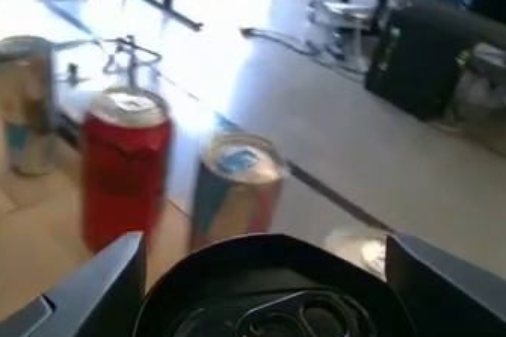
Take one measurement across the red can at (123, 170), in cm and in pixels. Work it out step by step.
Real span ≈ 5.9 cm
Opposite edges: (82, 170), (166, 170)
Apparent span = 166 - 82 = 84 px
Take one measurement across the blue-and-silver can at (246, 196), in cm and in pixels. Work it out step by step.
Real span ≈ 4.8 cm
Opposite edges: (195, 188), (277, 202)
Apparent span = √((277 - 195)² + (202 - 188)²) = 83 px
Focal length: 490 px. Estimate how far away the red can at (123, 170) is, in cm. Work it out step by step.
Distance from the camera = focal length · real span / apparent span = 490 · 5.9 / 84 = 34.4 cm
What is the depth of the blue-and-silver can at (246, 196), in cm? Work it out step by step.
Distance from the camera = focal length · real span / apparent span = 490 · 4.8 / 83 = 28.3 cm
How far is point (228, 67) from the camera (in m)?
2.931
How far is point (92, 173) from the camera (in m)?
0.337
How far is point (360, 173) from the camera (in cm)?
224.0
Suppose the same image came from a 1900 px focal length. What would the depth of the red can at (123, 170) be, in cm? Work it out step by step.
Distance from the camera = focal length · real span / apparent span = 1900 · 5.9 / 84 = 133.5 cm
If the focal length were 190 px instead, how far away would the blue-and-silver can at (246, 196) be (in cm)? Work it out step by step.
Distance from the camera = focal length · real span / apparent span = 190 · 4.8 / 83 = 11.0 cm
